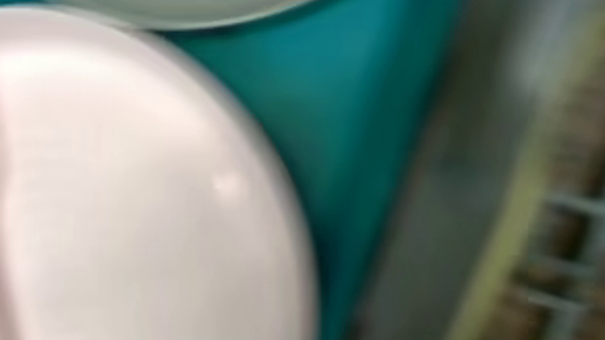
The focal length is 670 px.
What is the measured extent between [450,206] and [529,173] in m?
0.022

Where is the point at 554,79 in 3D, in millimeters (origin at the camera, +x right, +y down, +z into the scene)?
(63, -22, 175)

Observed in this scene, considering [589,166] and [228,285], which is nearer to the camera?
[589,166]

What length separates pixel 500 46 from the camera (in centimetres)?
17.5

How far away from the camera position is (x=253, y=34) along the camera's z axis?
0.711 feet

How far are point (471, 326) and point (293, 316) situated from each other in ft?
0.175

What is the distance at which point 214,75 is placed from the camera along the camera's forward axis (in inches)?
8.61

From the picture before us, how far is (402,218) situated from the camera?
190 mm

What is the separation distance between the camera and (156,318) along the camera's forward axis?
22.4 centimetres

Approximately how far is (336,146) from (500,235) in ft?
0.193

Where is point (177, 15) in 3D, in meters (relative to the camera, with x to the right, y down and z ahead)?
(-0.038, -0.046, 0.206)

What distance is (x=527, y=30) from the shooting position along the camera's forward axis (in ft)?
0.567

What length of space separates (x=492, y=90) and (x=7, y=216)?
0.542ft

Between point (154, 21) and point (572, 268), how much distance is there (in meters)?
0.142

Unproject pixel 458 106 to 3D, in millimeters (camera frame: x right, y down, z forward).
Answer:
(40, -16, 180)

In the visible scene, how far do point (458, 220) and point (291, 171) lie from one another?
58mm

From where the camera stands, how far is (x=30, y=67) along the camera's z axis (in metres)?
0.217

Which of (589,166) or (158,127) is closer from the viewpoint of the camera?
(589,166)

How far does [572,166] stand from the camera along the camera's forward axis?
7.66 inches

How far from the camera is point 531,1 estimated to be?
17.1cm
